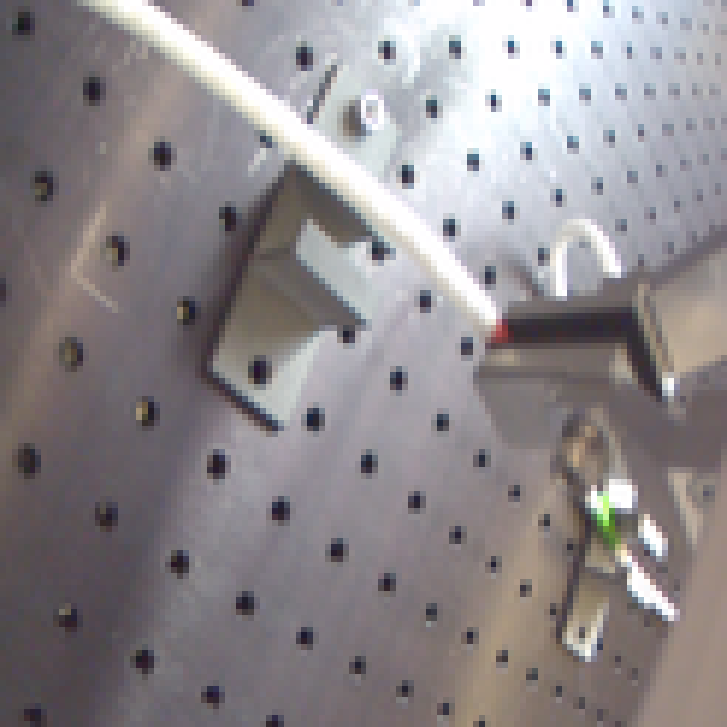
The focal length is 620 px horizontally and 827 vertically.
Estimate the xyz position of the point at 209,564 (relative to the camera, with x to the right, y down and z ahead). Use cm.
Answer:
(-4.6, 4.6, 18.0)

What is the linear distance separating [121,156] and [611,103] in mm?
249

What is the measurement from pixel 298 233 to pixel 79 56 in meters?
0.07

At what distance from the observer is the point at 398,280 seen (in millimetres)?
219

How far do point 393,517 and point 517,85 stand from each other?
148mm

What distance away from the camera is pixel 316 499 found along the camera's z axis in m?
0.20

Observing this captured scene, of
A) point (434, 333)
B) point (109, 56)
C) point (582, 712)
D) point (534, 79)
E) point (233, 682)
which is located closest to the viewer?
point (109, 56)

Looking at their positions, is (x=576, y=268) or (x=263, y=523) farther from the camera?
(x=576, y=268)

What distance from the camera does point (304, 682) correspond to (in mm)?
200

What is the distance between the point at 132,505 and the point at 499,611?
0.16 meters

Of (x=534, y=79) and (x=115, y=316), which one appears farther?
(x=534, y=79)

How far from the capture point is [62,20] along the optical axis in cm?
15.0

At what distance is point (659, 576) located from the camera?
13.49 inches

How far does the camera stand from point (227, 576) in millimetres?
184

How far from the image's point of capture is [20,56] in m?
0.14

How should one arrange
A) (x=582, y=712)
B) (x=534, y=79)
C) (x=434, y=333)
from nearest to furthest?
1. (x=434, y=333)
2. (x=534, y=79)
3. (x=582, y=712)

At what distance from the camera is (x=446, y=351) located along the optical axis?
0.23 metres

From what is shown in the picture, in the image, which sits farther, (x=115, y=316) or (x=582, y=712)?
(x=582, y=712)

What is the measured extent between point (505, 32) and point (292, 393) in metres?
0.15

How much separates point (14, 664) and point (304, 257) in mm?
118

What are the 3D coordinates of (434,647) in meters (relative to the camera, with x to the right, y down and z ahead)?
(0.028, 0.084, 0.234)

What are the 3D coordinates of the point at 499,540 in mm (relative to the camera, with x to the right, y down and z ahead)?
(57, 56, 253)

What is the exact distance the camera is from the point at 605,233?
0.969 feet
